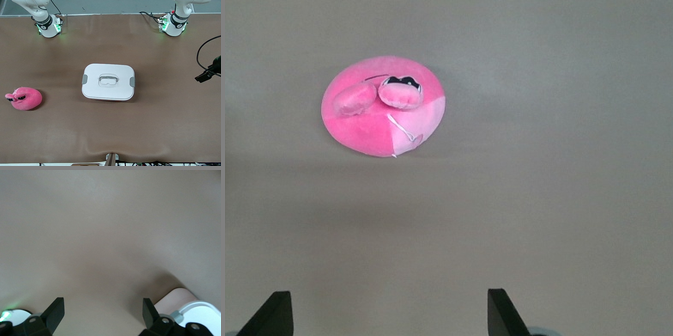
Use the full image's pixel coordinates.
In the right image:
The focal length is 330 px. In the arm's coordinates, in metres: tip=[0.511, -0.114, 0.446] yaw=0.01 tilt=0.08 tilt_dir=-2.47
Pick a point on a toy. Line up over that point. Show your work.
Toy: at (386, 105)
Where the gripper would land: (420, 165)
Offset right in the image ≈ -0.039 m
Offset up in the image ≈ 0.100 m
Image right, in the arm's axes = (cos(yaw), sin(yaw)) = (cos(0.01), sin(0.01)) = (1.000, 0.010)
Image up, in the arm's axes = (-sin(yaw), cos(yaw)) = (-0.010, 1.000)
Move = offset right × image right + offset up × image up = -0.039 × (1.000, 0.010) + 0.100 × (-0.010, 1.000) = (-0.040, 0.100) m
Goal = tip + move = (0.511, -0.114) + (-0.040, 0.100) = (0.471, -0.014) m
Length of the move = √((-0.040)² + 0.100²) = 0.108 m
Lined up to begin with (within 0.02 m)? 0.108 ≥ 0.02, so no
